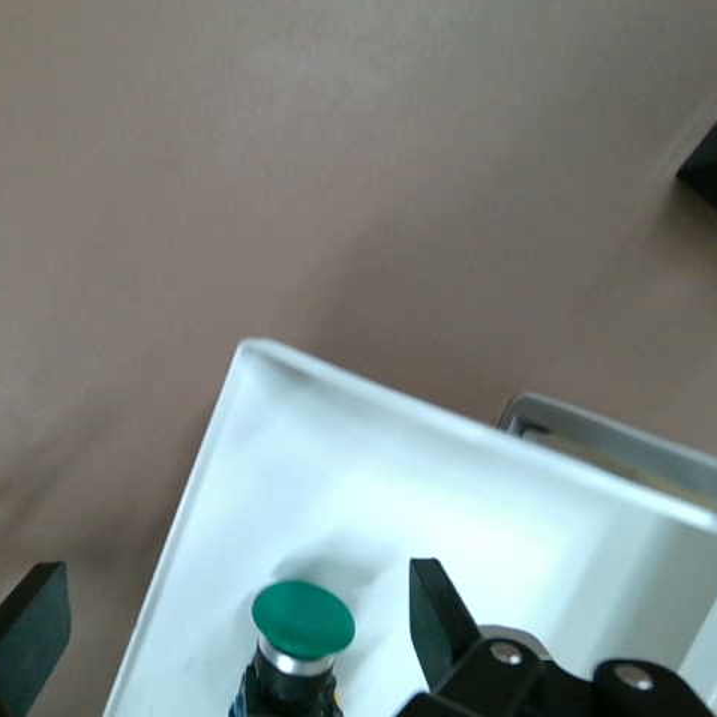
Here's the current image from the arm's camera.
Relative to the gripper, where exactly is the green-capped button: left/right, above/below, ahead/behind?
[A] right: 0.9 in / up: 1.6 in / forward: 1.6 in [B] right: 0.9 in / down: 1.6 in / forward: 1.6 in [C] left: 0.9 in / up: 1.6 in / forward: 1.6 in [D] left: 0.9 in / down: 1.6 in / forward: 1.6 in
B

